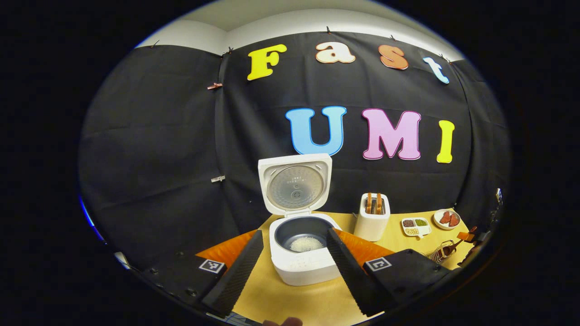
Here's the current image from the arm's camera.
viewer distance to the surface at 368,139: 66.0 cm
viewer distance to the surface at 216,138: 87.5 cm
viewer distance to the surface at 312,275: 25.0 cm
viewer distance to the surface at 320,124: 71.8 cm
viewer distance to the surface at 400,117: 55.0 cm
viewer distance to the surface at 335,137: 71.2 cm
